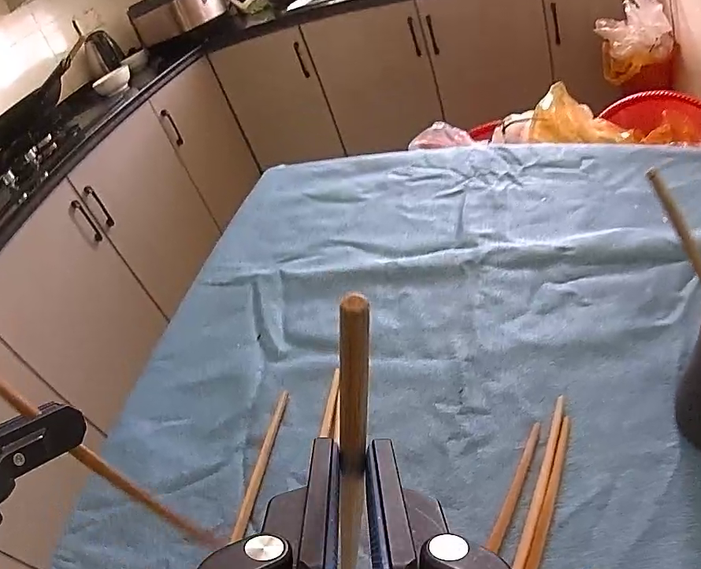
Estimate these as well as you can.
Operator: Distance of the spot at <70, 196> relative to the spot at <95, 316>, in cm?
Robot: roughly 30.1 cm
Operator: Depth reading at the spot at <544, 491>, in cm?
Robot: roughly 26.0 cm
Operator: is the spot at <317, 72> nearer to camera compared to the spot at <357, 270>
(yes/no)
Robot: no
Operator: how far apart the spot at <320, 556> and the spot at <132, 397>
[cm]
Robot: roughly 39.4 cm
Operator: Guess how far the spot at <320, 556> is from the lens. [cm]
Robot: roughly 8.1 cm
